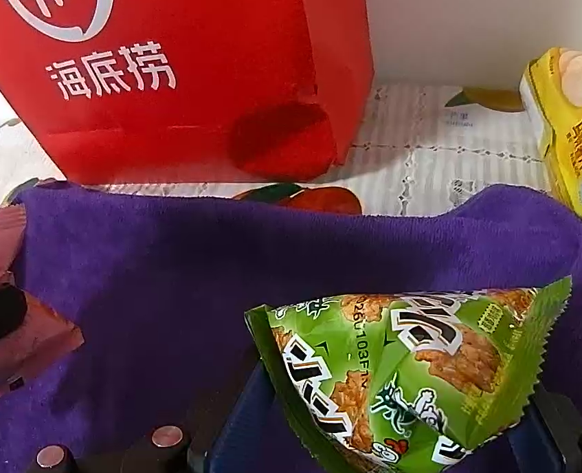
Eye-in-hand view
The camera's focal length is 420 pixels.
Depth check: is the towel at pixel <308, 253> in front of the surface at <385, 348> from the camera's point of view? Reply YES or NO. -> NO
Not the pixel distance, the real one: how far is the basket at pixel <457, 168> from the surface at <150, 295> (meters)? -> no basket in view
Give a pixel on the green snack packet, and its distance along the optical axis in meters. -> <411, 375>, 0.073 metres
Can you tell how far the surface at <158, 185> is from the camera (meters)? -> 0.264
